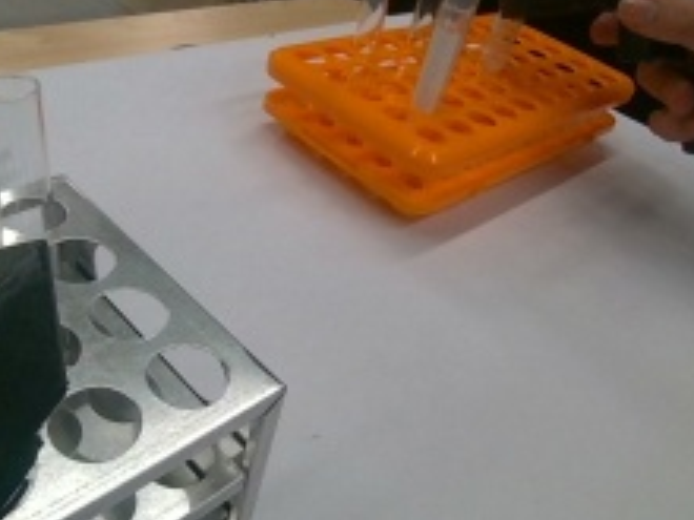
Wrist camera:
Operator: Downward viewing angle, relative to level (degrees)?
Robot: 37
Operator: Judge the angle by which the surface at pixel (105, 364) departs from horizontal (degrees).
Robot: 3
